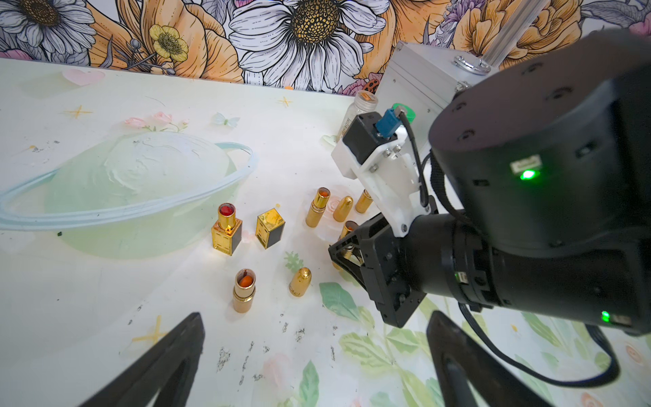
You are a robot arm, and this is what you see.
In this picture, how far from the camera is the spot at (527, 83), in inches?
Depth: 3.4 inches.

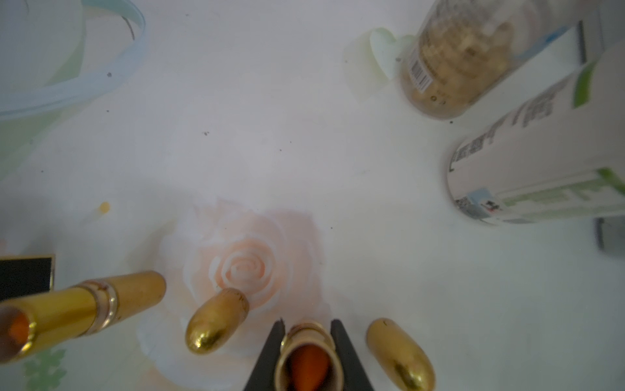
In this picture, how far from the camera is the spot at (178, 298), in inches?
Depth: 4.7 inches.

